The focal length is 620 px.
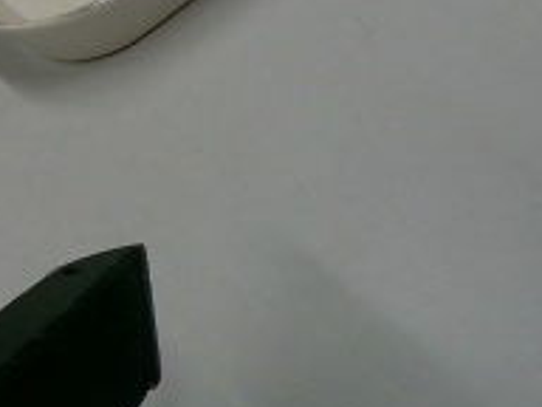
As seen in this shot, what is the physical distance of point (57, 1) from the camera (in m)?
0.20

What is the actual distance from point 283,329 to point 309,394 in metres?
0.01

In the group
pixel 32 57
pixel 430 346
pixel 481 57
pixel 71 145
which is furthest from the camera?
pixel 32 57

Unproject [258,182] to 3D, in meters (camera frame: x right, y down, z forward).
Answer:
(-0.002, -0.005, 0.140)

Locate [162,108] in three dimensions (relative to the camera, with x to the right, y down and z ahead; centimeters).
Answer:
(-2.6, -2.4, 16.2)

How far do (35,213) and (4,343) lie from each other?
0.299 feet

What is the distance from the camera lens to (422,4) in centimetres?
15.7

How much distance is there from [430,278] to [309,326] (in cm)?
2.5

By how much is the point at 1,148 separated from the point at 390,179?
3.99 inches

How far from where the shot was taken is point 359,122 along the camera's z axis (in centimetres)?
14.0

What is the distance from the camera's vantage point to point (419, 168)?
0.422 feet

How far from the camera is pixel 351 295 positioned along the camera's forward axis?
0.383ft

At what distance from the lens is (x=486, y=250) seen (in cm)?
11.3

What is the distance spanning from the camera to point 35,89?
182 millimetres

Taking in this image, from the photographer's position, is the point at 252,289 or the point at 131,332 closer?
the point at 131,332

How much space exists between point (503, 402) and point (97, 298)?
6.5 centimetres

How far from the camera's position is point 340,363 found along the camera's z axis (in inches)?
4.34

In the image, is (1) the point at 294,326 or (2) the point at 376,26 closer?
(1) the point at 294,326

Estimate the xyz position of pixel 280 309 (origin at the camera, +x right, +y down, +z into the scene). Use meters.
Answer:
(0.002, 0.020, 0.120)

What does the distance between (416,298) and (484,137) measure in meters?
0.04

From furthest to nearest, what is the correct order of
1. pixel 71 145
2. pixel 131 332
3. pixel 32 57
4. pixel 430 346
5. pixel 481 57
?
1. pixel 32 57
2. pixel 71 145
3. pixel 481 57
4. pixel 430 346
5. pixel 131 332

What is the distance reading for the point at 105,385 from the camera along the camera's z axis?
0.262 ft

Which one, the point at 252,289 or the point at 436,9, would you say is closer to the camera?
the point at 252,289
